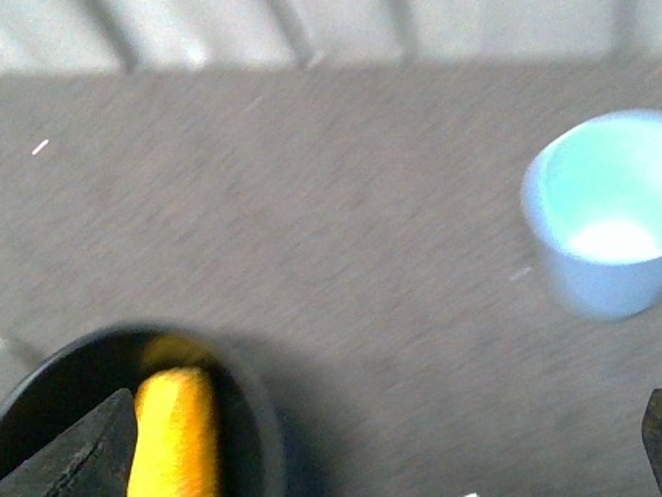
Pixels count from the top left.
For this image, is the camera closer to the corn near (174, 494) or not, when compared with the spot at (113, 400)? No.
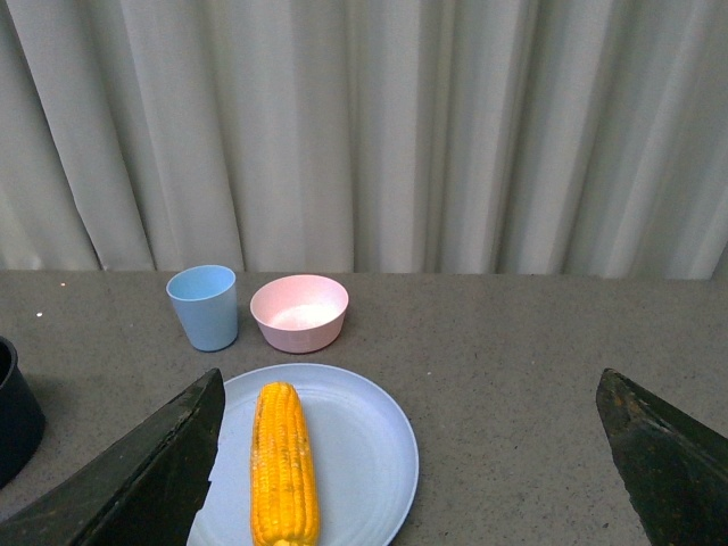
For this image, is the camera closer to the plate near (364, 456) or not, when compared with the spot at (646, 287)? Yes.
